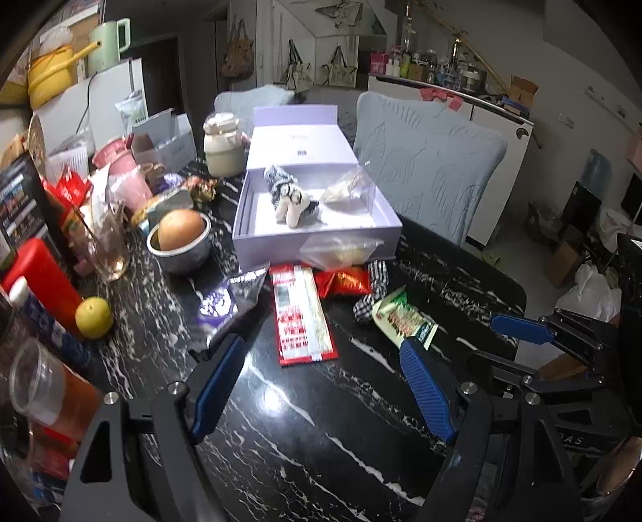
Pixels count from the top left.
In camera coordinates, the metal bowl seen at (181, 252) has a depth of 28 cm.
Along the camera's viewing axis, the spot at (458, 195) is 55 cm out.
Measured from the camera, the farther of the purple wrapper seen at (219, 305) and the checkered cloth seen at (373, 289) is the checkered cloth.
